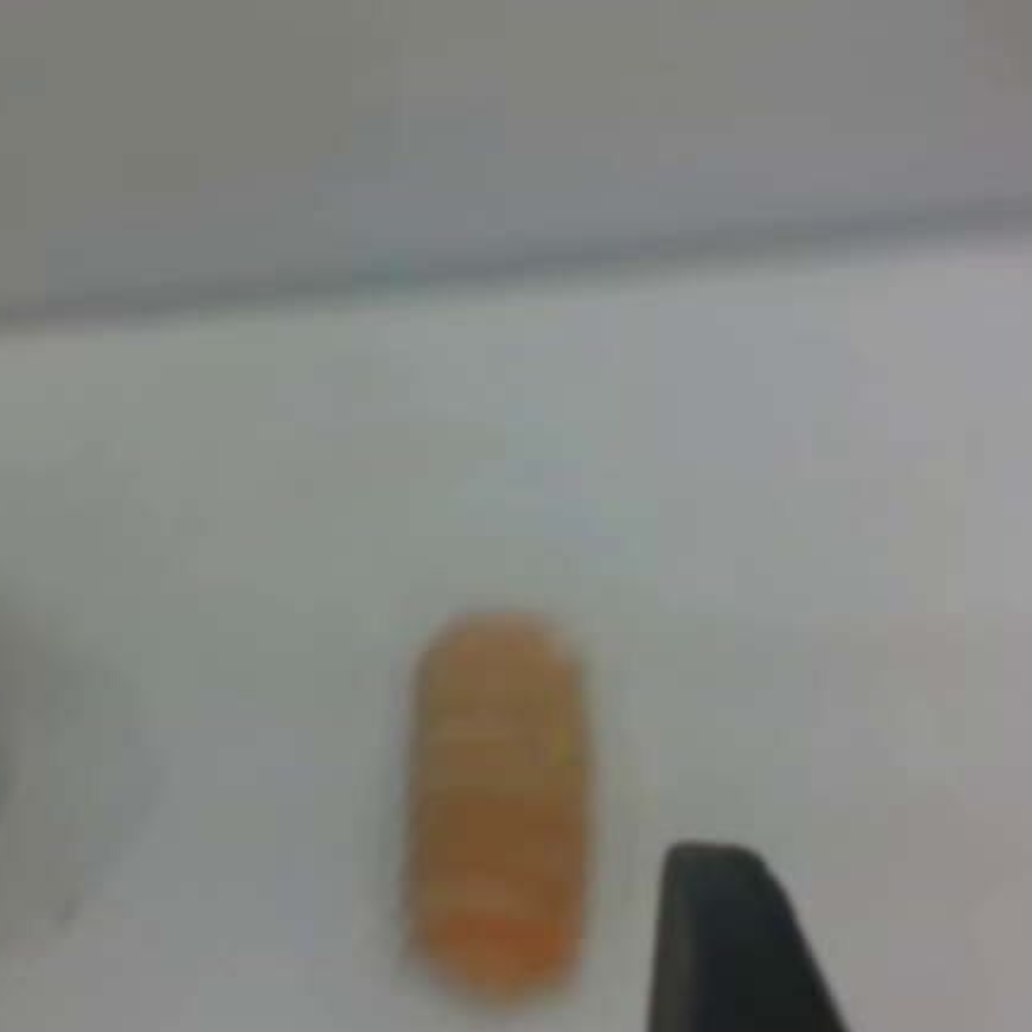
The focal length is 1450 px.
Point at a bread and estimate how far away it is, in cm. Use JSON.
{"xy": [496, 803], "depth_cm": 47.9}
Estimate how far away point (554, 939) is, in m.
0.469
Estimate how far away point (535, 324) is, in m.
0.664
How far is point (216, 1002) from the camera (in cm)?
49.7
